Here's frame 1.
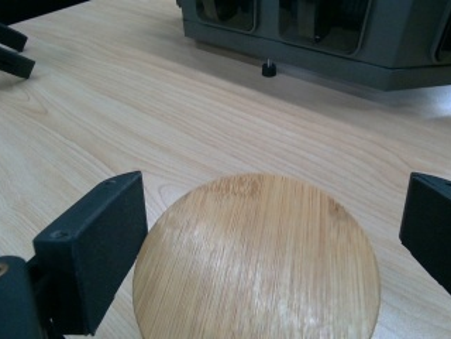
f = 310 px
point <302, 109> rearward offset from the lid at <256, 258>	198 millimetres.
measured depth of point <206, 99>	310 millimetres.
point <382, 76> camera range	255 millimetres.
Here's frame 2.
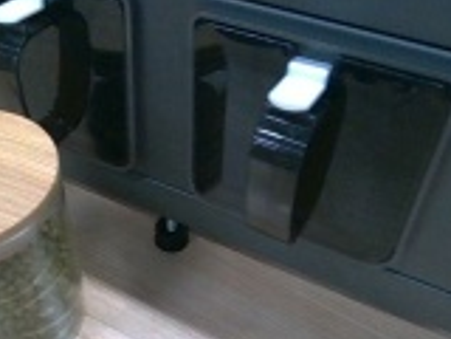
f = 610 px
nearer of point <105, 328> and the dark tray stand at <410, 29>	The dark tray stand at <410, 29>.
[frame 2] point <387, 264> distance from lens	228 millimetres.
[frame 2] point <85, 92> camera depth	243 millimetres.
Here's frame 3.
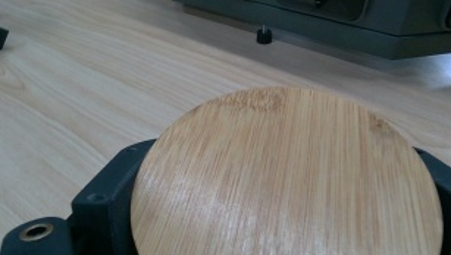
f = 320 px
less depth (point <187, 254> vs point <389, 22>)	Point <187, 254>.
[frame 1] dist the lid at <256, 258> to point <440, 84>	271 millimetres.
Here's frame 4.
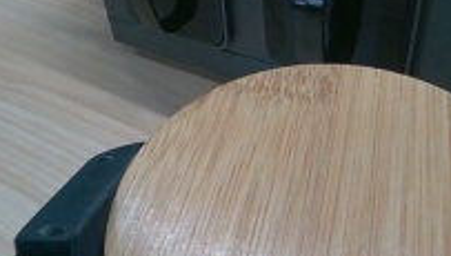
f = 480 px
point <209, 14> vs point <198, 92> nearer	Point <209, 14>.
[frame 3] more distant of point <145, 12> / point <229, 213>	Point <145, 12>.
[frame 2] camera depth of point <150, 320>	256 millimetres.
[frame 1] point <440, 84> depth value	260 millimetres.
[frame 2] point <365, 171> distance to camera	205 millimetres.
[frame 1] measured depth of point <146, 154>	256 millimetres.
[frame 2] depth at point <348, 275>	243 millimetres.
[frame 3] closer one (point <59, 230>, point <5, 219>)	Point <59, 230>.
